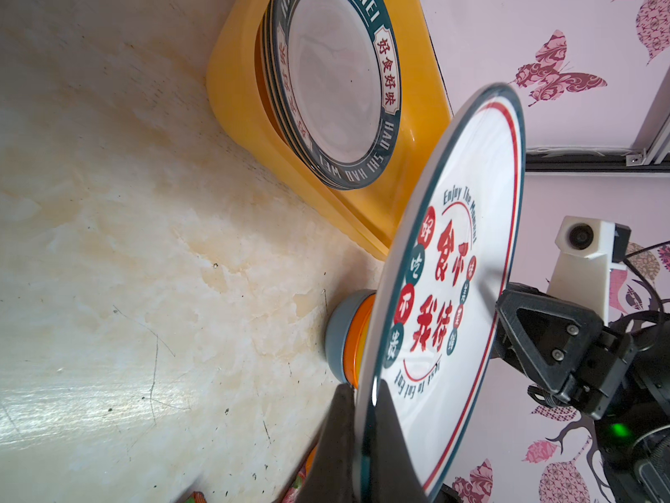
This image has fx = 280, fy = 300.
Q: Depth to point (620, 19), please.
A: It's about 42.4 centimeters away.
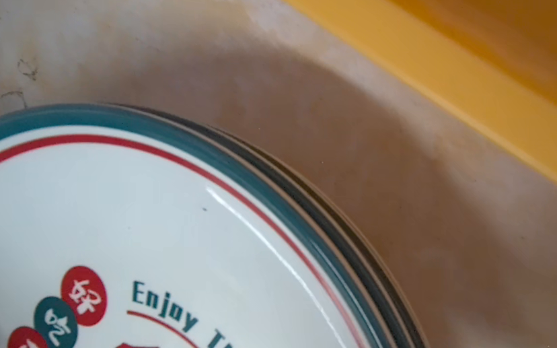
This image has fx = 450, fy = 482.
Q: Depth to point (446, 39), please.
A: It's about 6.3 centimeters away.
